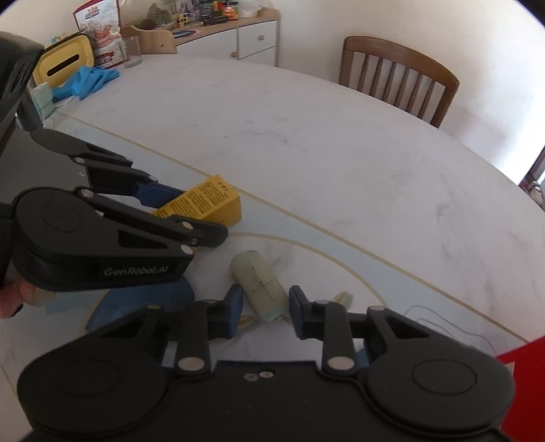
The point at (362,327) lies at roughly 8.8 cm from the camera.
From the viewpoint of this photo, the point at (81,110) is 35.2 cm away.
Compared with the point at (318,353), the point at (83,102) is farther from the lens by 22.5 cm.
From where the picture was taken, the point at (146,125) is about 29.9 cm away.
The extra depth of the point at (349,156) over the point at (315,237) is 6.2 cm.
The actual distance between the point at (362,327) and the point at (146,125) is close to 34.6 cm.
